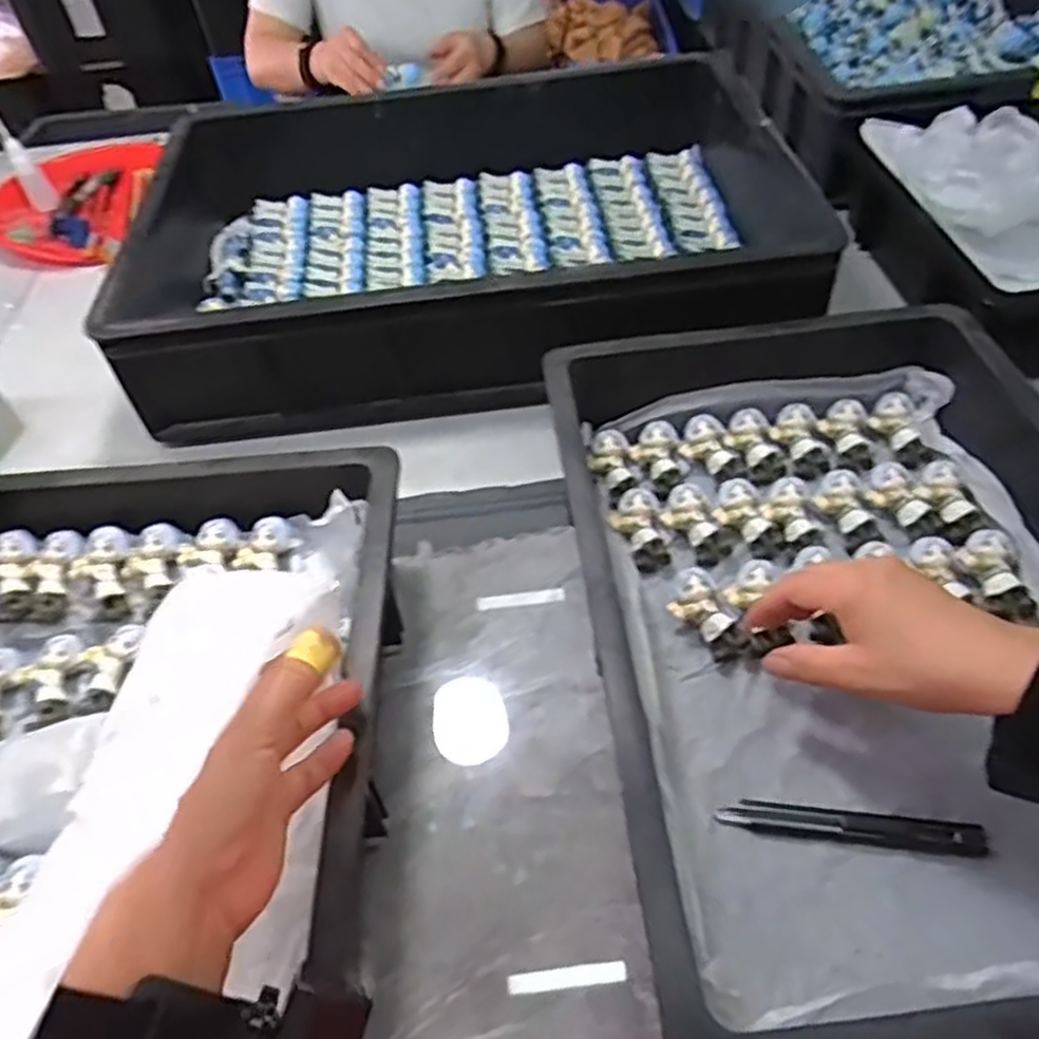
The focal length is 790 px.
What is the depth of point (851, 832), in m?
0.417
